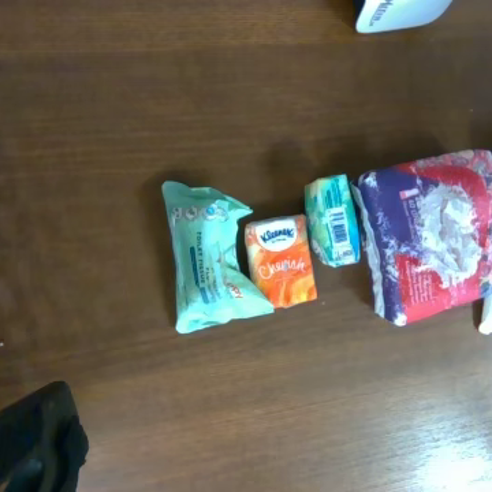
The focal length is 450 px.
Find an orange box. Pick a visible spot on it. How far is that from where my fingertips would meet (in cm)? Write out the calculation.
Where the fingertips would meet: pixel (295, 404), depth ≈ 9.5 cm
Orange box: pixel (278, 246), depth ≈ 38.4 cm
Forward = object depth − fingertip depth = 38.4 − 9.5 = 28.9 cm
Right of the fingertips ≈ -1.7 cm
Down from the fingertips ≈ -3.4 cm
Distance = √(forward² + right² + down²) = √(28.9² + (-1.7)² + (-3.4)²) = 29.1 cm
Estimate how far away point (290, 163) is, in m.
0.41
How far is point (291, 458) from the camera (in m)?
0.42
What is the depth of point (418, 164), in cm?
38.1
